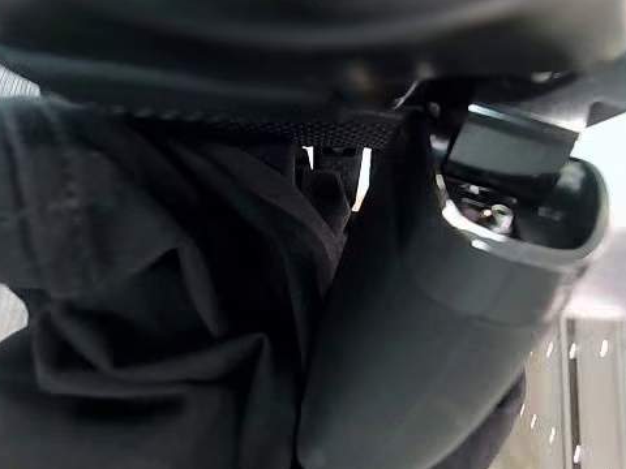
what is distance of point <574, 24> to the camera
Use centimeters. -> 4.5 cm
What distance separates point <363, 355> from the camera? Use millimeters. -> 67 mm
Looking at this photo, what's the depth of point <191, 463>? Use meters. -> 0.065 m
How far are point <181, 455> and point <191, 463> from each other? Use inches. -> 0.1 in
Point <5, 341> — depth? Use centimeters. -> 6.7 cm
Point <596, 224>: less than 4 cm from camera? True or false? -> false
